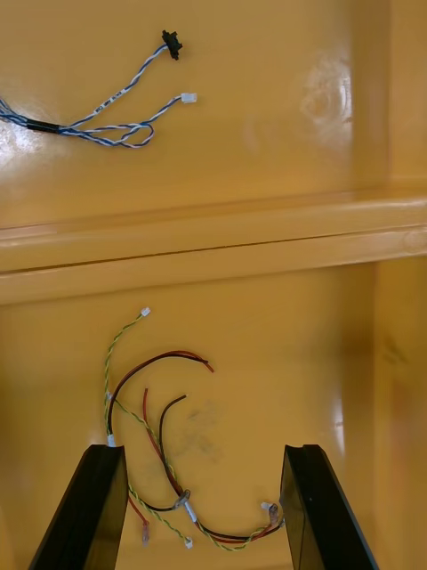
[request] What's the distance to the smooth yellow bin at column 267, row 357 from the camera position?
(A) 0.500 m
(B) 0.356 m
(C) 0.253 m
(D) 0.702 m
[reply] C
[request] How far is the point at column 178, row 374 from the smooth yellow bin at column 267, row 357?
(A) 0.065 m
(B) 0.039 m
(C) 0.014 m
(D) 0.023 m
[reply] A
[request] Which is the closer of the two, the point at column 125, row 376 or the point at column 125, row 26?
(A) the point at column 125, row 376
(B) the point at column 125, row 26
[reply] B
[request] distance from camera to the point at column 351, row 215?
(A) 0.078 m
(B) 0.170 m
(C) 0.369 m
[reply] B
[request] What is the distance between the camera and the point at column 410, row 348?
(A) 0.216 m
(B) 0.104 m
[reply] A
